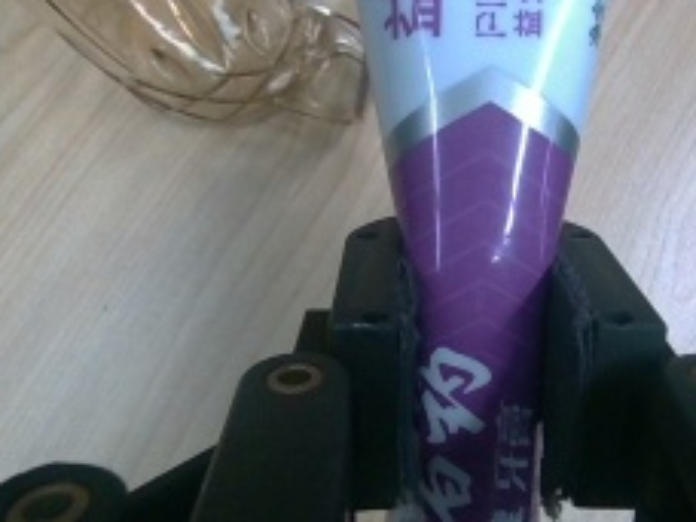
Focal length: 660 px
how far between the toothpaste tube at <477, 83> and pixel <471, 288>
Use m. Number only.

0.026

Give the depth of pixel <471, 288> relative to the camera. Use m. Number only.

0.085

How far off is the toothpaste tube at <477, 83> from whoever took this picture? Use m. Number only.

0.077

What is the depth value of pixel <645, 364>? Use m. Number only.

0.074

i need the depth for pixel <462, 77>
Use m. Number only.

0.077

